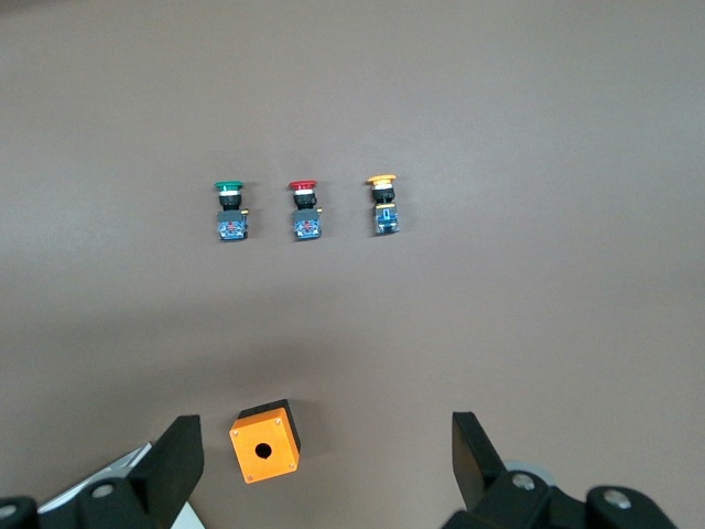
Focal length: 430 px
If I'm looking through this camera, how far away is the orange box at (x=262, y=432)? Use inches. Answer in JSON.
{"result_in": 22.3}
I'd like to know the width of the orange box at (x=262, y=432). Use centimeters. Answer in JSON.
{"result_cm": 8.4}
